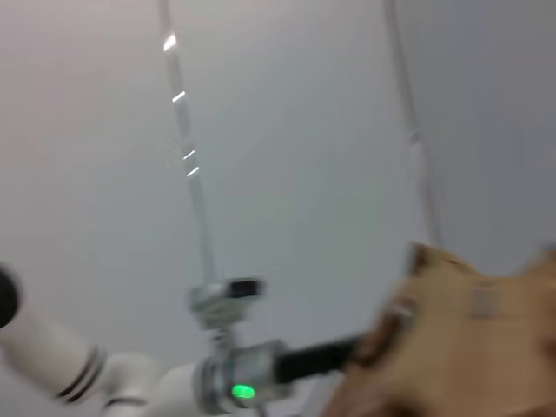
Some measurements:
Along the camera's viewing axis, the surface at [44, 14] is 82 cm out.
The range from the camera to the surface at [210, 151] is 86 cm.
The picture puts the surface at [133, 246] at a depth of 82 cm.
Seen from the camera, the surface at [82, 73] lies at a depth of 82 cm.
The camera is separated from the surface at [454, 165] by 84 cm.
The picture puts the surface at [53, 98] at a depth of 81 cm.
The camera is separated from the surface at [125, 283] by 81 cm.
